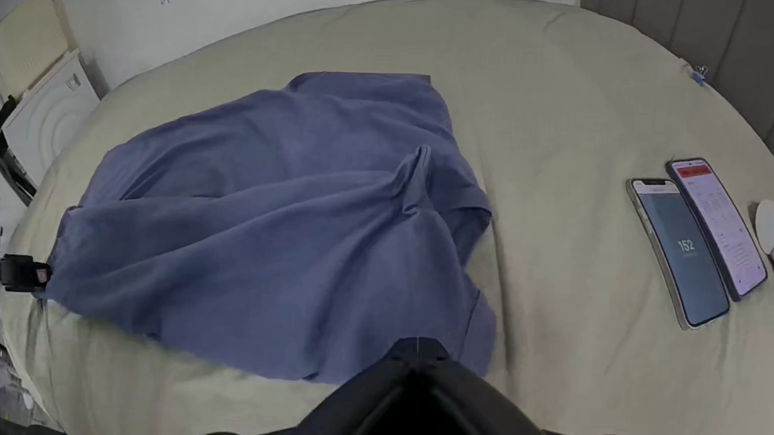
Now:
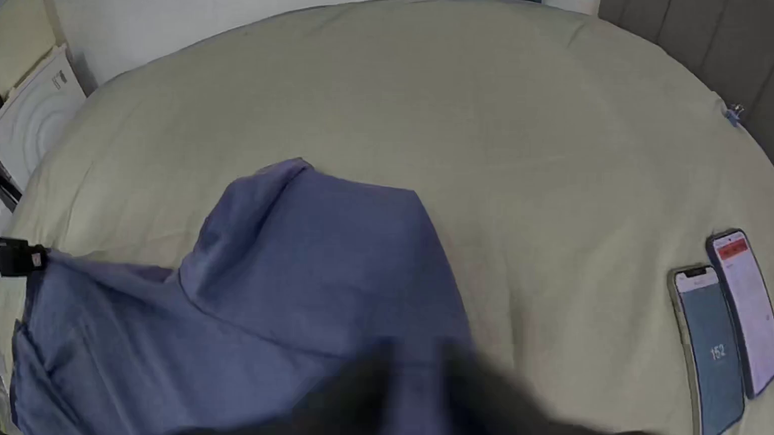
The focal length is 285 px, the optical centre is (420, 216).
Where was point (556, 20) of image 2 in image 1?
[538, 10]
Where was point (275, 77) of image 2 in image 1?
[292, 62]
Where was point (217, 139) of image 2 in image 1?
hidden
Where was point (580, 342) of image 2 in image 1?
[547, 221]
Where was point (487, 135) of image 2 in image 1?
[468, 90]
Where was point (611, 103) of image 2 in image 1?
[577, 67]
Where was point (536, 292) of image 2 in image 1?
[507, 185]
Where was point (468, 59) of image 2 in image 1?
[455, 41]
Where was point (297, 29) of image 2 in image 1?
[305, 27]
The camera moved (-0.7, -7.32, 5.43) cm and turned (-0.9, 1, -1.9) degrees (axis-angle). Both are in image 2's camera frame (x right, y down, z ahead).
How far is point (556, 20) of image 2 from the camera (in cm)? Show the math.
In image 1: (538, 10)
Lens distortion: too large to triangulate
Estimated depth ≈ 51.5 cm
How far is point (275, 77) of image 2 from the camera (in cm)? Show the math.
In image 1: (292, 62)
Lens distortion: too large to triangulate
Estimated depth ≈ 35.0 cm
